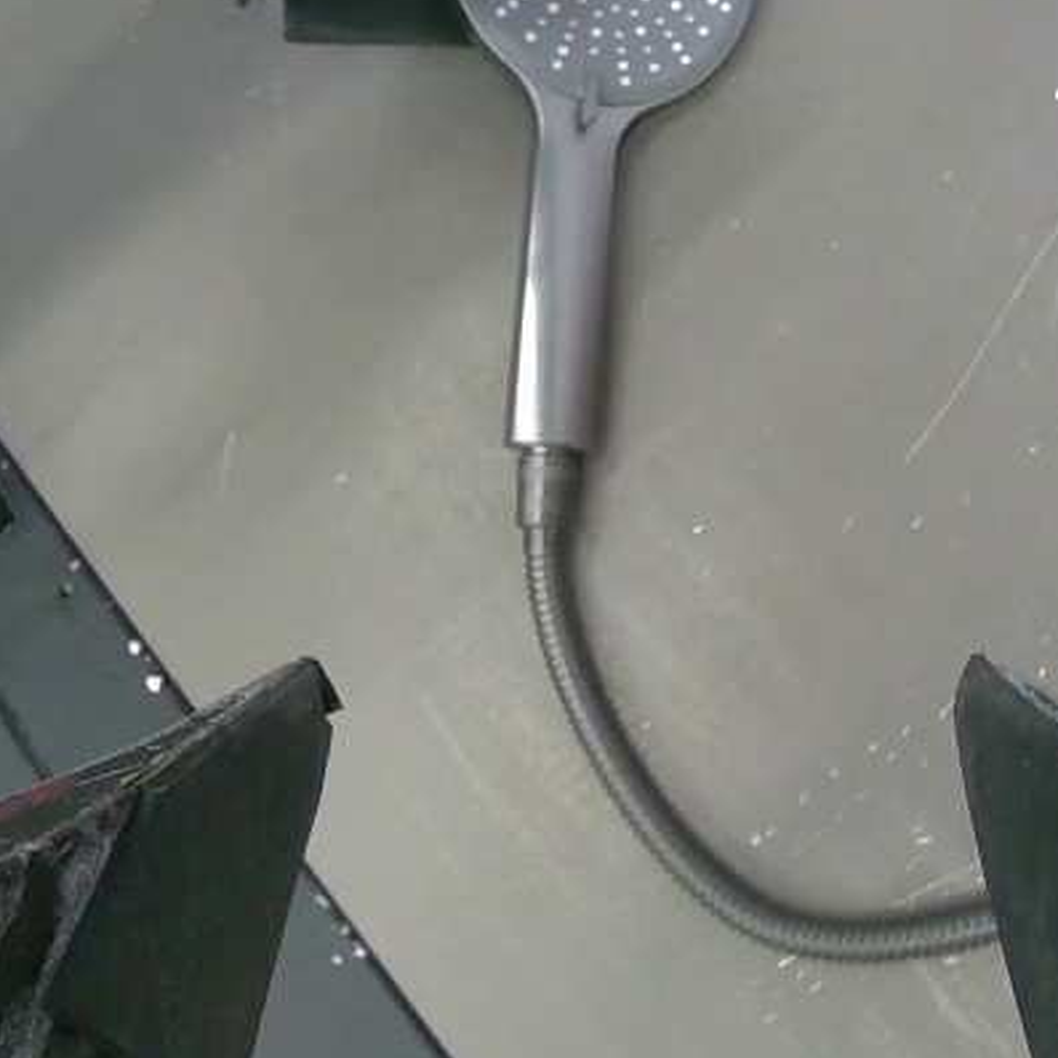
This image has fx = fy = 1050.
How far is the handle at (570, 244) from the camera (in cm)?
40.0
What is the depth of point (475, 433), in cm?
40.3
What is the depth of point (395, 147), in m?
0.425
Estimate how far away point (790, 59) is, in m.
0.404
